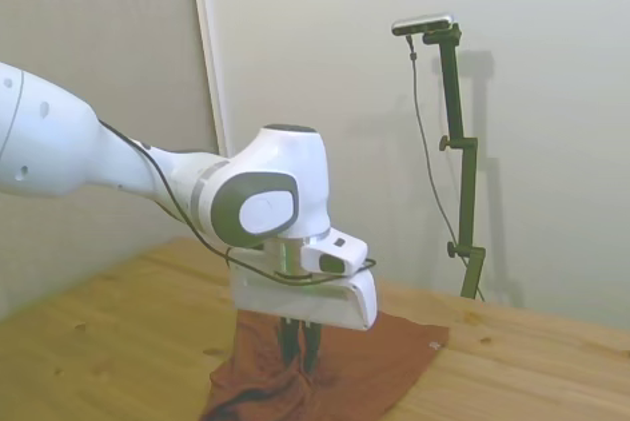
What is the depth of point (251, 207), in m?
0.57
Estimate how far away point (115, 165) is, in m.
0.60
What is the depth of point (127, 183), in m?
0.62
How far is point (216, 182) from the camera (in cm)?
57.0
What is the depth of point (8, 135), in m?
0.43
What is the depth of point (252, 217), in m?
0.57
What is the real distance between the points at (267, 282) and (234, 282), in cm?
5.0
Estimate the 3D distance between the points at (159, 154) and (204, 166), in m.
0.07
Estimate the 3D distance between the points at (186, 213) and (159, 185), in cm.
5.3
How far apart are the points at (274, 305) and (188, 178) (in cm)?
21.3
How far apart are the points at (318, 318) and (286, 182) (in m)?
0.20
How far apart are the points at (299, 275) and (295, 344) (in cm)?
11.2
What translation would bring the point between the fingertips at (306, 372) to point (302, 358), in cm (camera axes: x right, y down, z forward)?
-0.6, -2.1, -0.8
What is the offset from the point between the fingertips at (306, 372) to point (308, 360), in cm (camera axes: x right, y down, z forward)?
0.2, -2.4, -2.1
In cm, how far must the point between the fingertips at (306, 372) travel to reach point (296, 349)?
4.3
